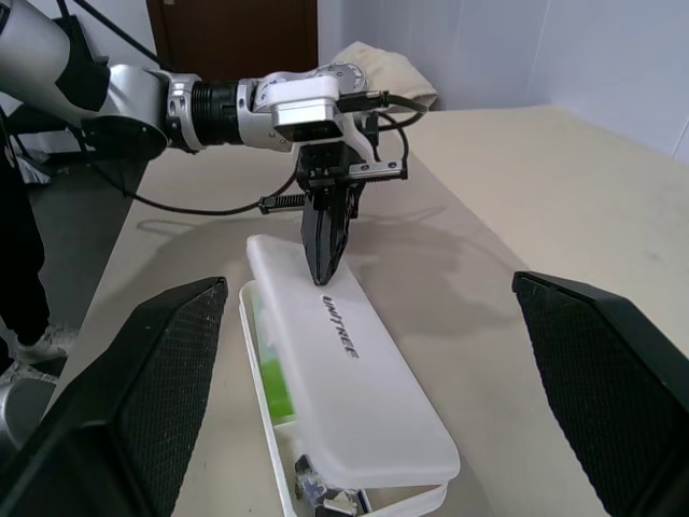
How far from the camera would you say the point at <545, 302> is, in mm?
Approx. 89mm
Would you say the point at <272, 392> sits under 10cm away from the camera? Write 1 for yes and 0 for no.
0
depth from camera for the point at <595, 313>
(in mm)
Approx. 73mm
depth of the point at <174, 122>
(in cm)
Approx. 34.4cm
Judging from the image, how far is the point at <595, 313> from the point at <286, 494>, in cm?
Approx. 19.0cm
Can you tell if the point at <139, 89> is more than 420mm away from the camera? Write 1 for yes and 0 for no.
0
